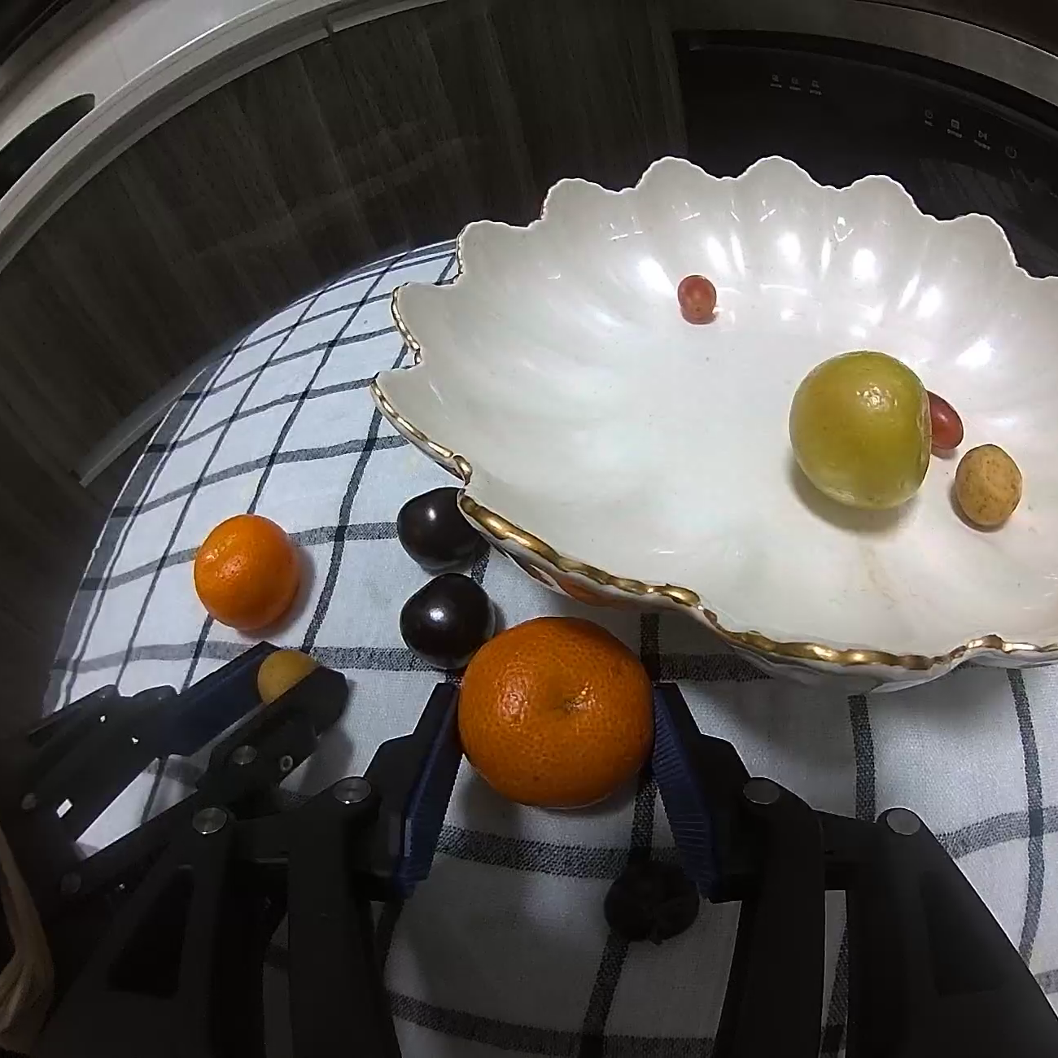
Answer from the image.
Input: Would a small pan to the right move the green fruit at (862,424) closer to the edge of the picture?
Output: no
Input: If the orange at (554,706) is dragged toward the green fruit at (862,424), which side of the orange at (554,706) trails, left or right?
Output: left
Input: A scanner reads this picture one horizontal line at a time, beginning with the bottom line. Which of the green fruit at (862,424) or the orange at (554,706) does it reach first?
Output: the orange
